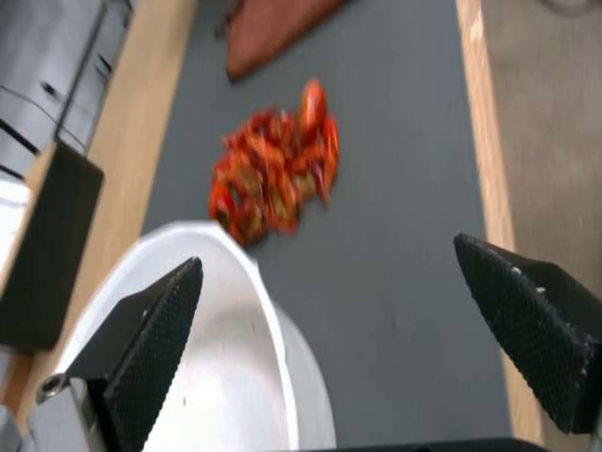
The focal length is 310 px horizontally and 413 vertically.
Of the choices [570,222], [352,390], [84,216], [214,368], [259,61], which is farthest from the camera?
[570,222]

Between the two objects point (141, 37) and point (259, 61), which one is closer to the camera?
point (259, 61)

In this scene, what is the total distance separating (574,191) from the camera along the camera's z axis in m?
0.828

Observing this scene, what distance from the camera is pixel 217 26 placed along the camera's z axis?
0.451 m

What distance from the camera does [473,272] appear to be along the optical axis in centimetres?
10.1

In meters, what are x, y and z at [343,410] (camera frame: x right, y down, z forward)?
(0.033, 0.104, 0.231)

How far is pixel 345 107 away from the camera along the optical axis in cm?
30.2

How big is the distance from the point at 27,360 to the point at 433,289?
55.1cm

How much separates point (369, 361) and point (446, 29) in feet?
0.755

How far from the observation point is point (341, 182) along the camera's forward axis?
28.2cm

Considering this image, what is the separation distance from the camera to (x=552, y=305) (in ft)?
0.234

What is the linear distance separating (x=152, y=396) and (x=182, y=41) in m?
0.508

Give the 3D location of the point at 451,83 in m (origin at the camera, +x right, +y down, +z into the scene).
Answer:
(0.129, -0.093, 0.261)

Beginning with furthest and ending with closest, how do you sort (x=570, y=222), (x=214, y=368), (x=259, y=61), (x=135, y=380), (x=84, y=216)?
(x=570, y=222) → (x=84, y=216) → (x=259, y=61) → (x=214, y=368) → (x=135, y=380)

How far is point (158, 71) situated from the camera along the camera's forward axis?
50.2 cm

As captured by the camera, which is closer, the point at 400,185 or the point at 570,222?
the point at 400,185

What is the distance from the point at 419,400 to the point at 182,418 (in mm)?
211

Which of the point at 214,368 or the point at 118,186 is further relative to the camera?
the point at 118,186

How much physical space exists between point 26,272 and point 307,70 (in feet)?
1.422

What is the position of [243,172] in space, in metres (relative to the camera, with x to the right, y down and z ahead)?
(-0.059, -0.042, 0.316)

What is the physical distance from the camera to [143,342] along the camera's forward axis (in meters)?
0.074

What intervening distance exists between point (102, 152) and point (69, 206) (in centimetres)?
8.7

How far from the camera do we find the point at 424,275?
232mm
